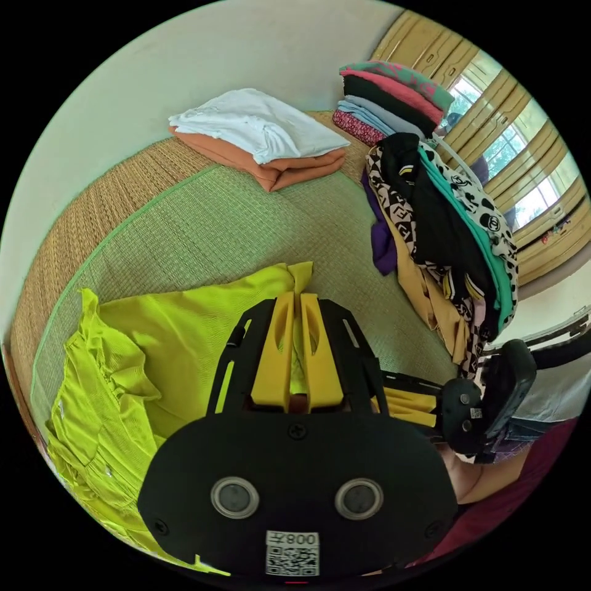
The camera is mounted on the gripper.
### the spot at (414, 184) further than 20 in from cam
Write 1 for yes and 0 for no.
0

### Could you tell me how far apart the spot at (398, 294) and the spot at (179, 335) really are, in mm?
370 mm

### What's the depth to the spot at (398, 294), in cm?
30.5 cm

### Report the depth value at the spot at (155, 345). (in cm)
17.1 cm

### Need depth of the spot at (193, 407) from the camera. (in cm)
16.6 cm

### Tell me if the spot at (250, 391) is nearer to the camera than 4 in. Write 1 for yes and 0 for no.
1

